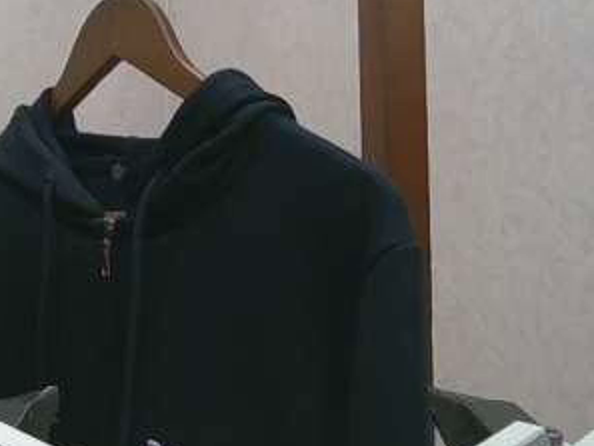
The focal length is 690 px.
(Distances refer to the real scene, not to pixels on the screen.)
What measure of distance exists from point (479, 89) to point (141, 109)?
1.217 meters

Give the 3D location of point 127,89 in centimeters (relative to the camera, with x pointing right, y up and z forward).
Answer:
(-55.2, 43.7, 219.4)

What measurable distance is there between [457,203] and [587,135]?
292 mm

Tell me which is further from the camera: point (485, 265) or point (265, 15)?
point (265, 15)

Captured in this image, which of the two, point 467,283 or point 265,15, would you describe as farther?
point 265,15

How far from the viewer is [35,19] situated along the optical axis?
1987mm

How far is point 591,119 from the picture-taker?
1.247 metres

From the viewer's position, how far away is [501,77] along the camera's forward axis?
1.379 meters

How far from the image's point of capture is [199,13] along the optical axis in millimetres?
2163

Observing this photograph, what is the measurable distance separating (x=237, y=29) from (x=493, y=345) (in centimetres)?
115.7

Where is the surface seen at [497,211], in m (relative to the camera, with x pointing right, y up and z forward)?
(0.379, 0.026, 1.388)

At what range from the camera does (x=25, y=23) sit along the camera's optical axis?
6.463 feet

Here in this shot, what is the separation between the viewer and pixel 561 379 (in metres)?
1.291

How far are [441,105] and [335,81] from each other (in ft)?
1.127

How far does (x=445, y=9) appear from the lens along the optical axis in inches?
58.06

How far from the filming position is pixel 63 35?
2033mm
